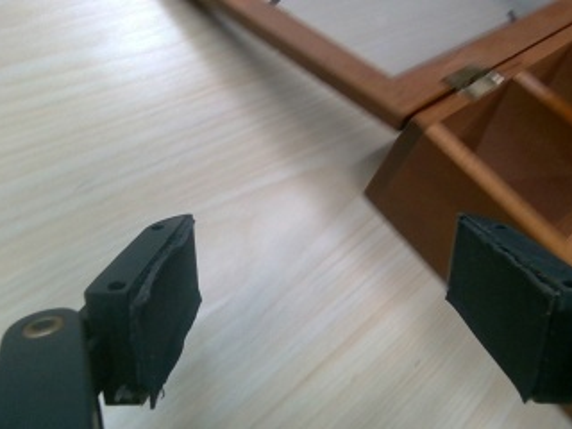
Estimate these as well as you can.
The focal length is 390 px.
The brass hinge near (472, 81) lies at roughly 6 in from the camera.
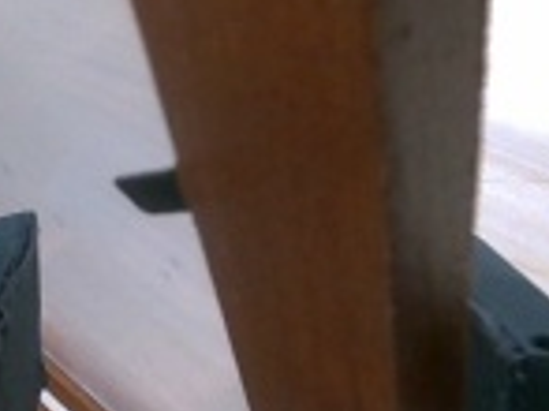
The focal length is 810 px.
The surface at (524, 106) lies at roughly 12 in from the camera.
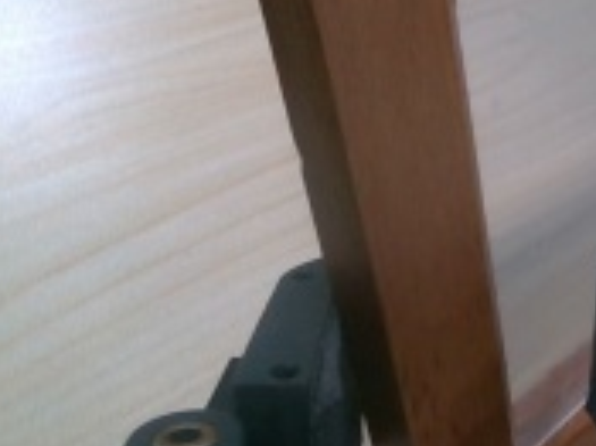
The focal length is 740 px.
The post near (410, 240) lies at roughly 3 in from the camera.
